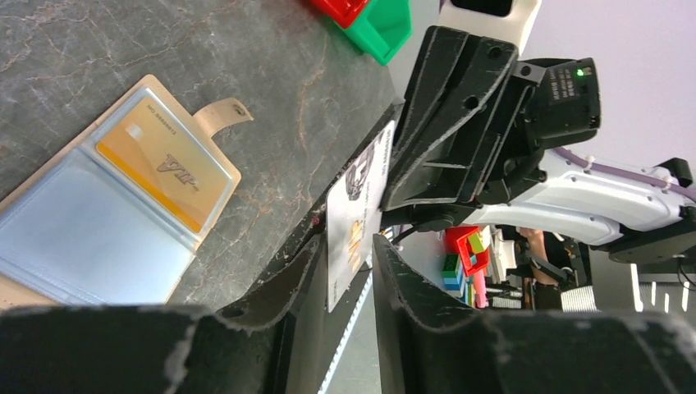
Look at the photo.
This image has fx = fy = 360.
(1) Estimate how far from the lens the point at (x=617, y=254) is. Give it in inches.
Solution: About 17.4 inches
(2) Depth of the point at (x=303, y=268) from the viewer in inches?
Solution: About 4.1 inches
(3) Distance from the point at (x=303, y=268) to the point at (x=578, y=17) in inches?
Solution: About 25.2 inches
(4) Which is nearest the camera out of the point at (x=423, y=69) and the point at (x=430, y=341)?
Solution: The point at (x=430, y=341)
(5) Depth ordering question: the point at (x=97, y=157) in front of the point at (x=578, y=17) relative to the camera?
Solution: Yep
